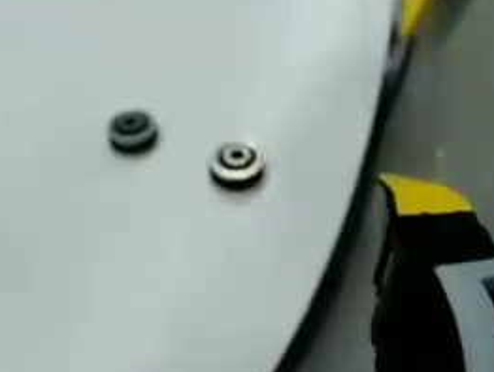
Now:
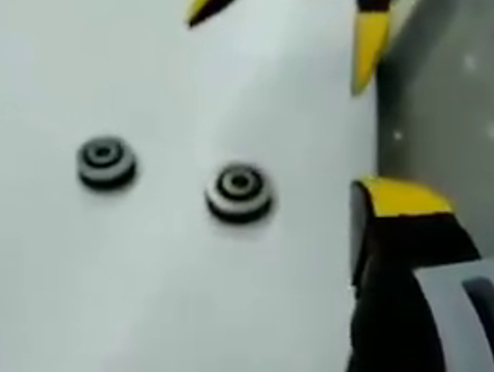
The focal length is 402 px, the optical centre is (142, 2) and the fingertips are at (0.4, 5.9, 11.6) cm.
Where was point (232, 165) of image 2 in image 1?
[234, 140]
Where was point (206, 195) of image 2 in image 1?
[209, 165]
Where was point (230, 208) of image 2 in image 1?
[229, 176]
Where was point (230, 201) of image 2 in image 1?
[229, 170]
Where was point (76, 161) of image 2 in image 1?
[106, 130]
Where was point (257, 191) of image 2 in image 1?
[251, 162]
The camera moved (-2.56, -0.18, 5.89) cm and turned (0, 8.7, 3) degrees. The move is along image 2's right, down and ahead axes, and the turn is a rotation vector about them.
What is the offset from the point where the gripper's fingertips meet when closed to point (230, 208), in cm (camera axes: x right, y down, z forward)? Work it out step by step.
Match in image 1: (229, 176)
Lens distortion: significant, but it mostly cancels in the depth
With the camera's turn undone = (229, 176) rotated by (0, -8.7, -3) degrees = (175, 169)
Disparity in x = 175 - 230 = -55 px
Pixels from centre = 175 - 142 = 33 px
Depth = (focal length * move right - pixels from centre * move ahead) / disparity = (402 * (-2.56) - 33 * 5.89) / (-55) = (-1029.12 - 194.37) / (-55) = -1223.49 / (-55) = 22.2 cm
Right of the camera ≈ 5.5 cm
Down from the camera ≈ 12.7 cm
From the fingertips = (right, down, depth) - fingertips = (5.5, 12.7, 22.2) - (0.4, 5.9, 11.6) = (5.1, 6.8, 10.6) cm
Would the fingertips close on that exact spot? no
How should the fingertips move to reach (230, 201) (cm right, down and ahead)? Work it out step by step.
Match in image 1: (229, 170)
Lens distortion: significant, but it mostly cancels in the depth
With the camera's turn undone = (229, 170) rotated by (0, -8.7, -3) degrees = (175, 163)
Disparity in x = 175 - 230 = -55 px
Pixels from centre = 175 - 142 = 33 px
Depth = (focal length * move right - pixels from centre * move ahead) / disparity = (402 * (-2.56) - 33 * 5.89) / (-55) = (-1029.12 - 194.37) / (-55) = -1223.49 / (-55) = 22.2 cm
Right of the camera ≈ 5.4 cm
Down from the camera ≈ 12.2 cm
From the fingertips = (right, down, depth) - fingertips = (5.4, 12.2, 22.2) - (0.4, 5.9, 11.6) = (5.0, 6.3, 10.6) cm
Would the fingertips close on that exact spot? no
